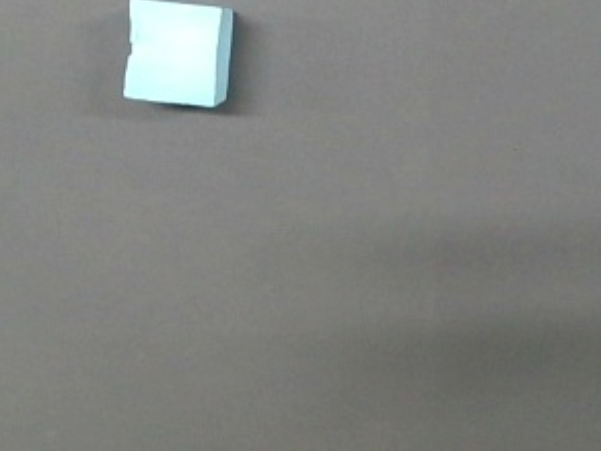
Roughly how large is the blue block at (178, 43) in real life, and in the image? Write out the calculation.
Real size: about 6.3 cm
Endpoints: (174, 104), (182, 3)
Apparent size = sqrt((182 - 174)^2 + (104 - 3)^2) = 101 px
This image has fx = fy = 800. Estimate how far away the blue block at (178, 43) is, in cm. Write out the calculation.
Distance = focal length * real size / apparent size = 800 * 6.3 / 101 = 49.9 cm
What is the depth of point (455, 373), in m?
0.613
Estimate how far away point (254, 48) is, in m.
0.556
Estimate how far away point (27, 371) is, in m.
0.611
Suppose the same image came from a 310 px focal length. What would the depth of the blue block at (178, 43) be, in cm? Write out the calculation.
Distance = focal length * real size / apparent size = 310 * 6.3 / 101 = 19.3 cm
